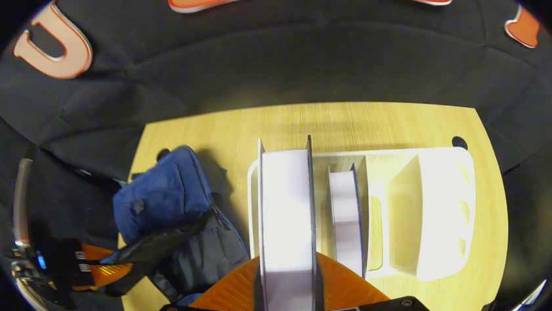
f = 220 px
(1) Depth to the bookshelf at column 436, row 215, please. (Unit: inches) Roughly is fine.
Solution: It's 9in away.
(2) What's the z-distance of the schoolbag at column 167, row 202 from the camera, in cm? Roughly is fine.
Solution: I'd say 40cm.
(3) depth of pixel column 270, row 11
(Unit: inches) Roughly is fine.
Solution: The depth is 9in.
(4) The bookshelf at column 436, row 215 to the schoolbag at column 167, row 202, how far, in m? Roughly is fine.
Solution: Around 0.50m.
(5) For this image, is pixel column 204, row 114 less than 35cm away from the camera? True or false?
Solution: false
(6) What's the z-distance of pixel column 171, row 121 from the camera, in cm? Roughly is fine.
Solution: Its depth is about 62cm.
